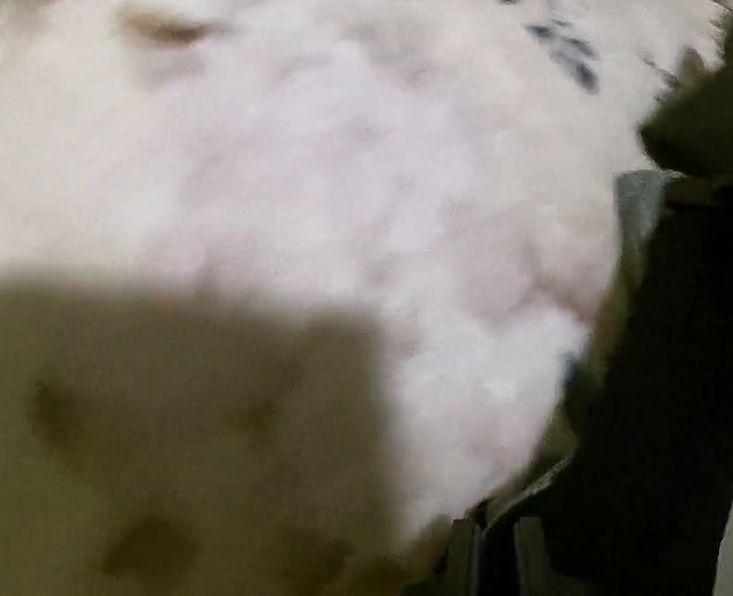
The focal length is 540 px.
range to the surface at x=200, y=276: 107 mm
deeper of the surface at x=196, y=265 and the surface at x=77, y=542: the surface at x=196, y=265
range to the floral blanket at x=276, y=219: 121 mm
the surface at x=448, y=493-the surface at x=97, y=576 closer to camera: the surface at x=97, y=576
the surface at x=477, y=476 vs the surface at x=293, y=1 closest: the surface at x=477, y=476
